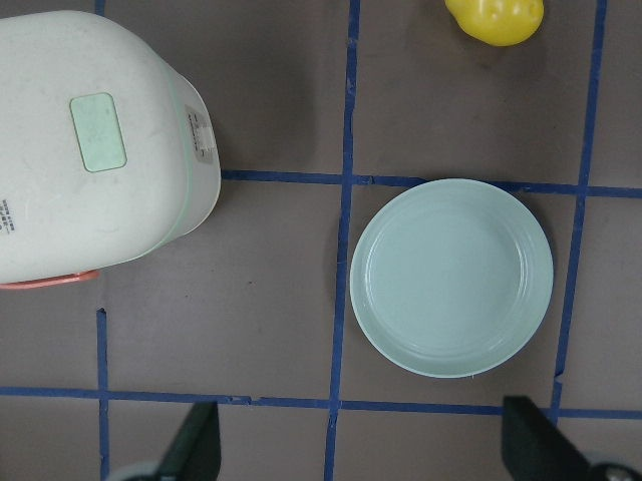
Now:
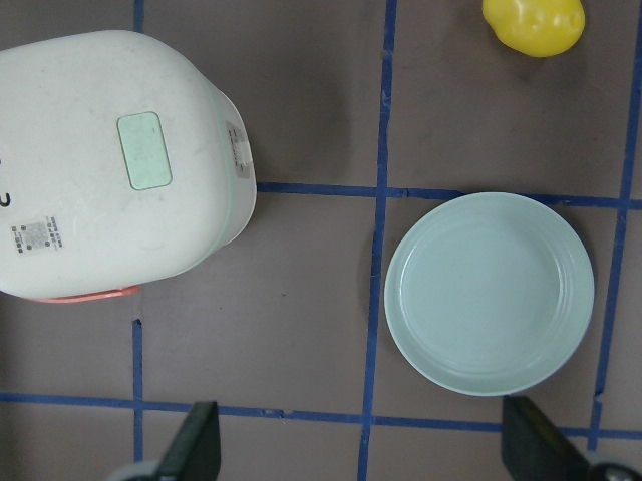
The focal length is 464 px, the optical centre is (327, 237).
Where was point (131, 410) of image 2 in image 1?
[97, 400]
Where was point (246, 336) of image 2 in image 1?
[213, 324]
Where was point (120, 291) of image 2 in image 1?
[77, 276]
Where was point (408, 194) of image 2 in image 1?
[373, 181]
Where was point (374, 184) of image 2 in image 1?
[340, 172]
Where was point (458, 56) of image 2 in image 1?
[422, 44]
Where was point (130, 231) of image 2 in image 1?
[85, 214]
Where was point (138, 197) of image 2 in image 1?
[92, 180]
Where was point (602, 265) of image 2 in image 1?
[561, 249]
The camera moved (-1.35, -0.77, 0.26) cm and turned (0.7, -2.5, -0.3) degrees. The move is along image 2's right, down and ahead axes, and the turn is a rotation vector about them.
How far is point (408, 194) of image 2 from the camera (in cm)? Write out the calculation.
Match in image 1: (373, 181)
Lens distortion: small
Without the rotation = (373, 181) rotated by (-0.7, 2.5, 0.3) degrees = (394, 187)
Parallax in x = 394 − 408 = -14 px
Pixels from centre = 394 − 327 = 67 px
Depth = (focal length × move right − pixels from centre × move ahead) / parallax = (464 × (-1.35) − 67 × 0.26) / (-14) = (-626.4 − 17.42) / (-14) = -643.82 / (-14) = 46.0 cm
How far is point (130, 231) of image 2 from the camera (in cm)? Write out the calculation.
Match in image 1: (85, 214)
Lens distortion: small
Without the rotation = (85, 214) rotated by (-0.7, 2.5, 0.3) degrees = (110, 219)
Parallax in x = 110 − 130 = -20 px
Pixels from centre = 110 − 327 = -217 px
Depth = (focal length × move right − pixels from centre × move ahead) / parallax = (464 × (-1.35) − (-217) × 0.26) / (-20) = (-626.4 − (-56.42)) / (-20) = -569.98 / (-20) = 28.5 cm
